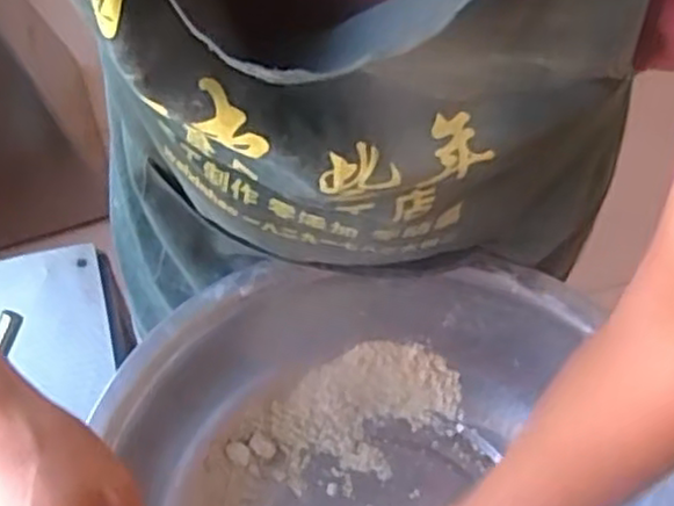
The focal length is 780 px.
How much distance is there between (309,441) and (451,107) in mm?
359

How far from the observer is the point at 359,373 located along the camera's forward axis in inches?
25.96

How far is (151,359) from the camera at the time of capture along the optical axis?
0.558 meters

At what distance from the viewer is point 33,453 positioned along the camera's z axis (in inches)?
12.25

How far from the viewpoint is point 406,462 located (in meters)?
0.657

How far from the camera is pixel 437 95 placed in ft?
1.233

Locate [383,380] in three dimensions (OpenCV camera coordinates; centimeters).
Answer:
(3.8, 11.1, 66.6)

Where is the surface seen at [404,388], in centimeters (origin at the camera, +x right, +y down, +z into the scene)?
(5.5, 11.8, 66.8)

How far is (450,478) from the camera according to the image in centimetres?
65.2

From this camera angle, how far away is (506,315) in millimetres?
613

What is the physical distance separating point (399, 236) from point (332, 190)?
94 mm

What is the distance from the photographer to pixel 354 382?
659 millimetres

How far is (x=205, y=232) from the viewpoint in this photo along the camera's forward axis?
1.935 feet

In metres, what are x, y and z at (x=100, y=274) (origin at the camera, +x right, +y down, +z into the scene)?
(-0.286, 0.028, 0.917)

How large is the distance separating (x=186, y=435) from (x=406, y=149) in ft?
1.050

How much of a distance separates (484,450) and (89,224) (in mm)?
971
